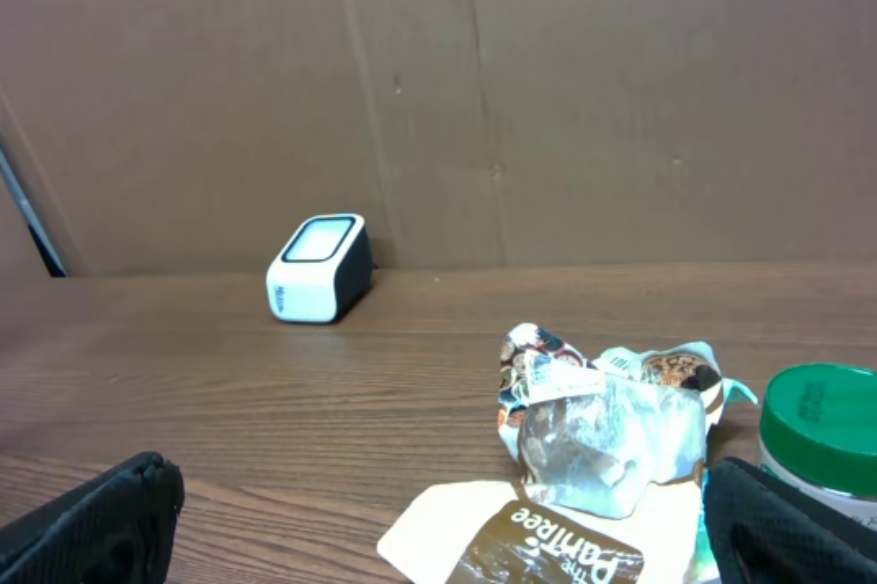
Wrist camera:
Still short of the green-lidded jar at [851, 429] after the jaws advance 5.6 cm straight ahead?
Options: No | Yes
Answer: Yes
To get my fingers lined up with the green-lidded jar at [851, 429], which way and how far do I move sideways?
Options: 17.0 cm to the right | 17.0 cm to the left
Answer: 17.0 cm to the right
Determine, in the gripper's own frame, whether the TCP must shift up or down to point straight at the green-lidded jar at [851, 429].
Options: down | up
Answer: down
